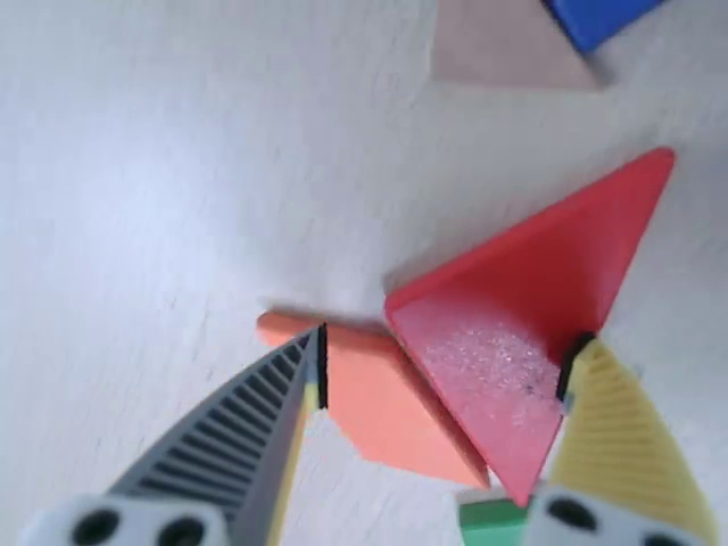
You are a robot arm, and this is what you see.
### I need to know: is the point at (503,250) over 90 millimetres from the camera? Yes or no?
yes

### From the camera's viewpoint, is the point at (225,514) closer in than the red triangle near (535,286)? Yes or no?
yes

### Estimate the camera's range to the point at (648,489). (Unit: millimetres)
77 millimetres

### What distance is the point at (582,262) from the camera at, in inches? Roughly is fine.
5 inches

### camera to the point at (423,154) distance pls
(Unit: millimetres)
111 millimetres

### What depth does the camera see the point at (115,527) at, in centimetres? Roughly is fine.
7 centimetres

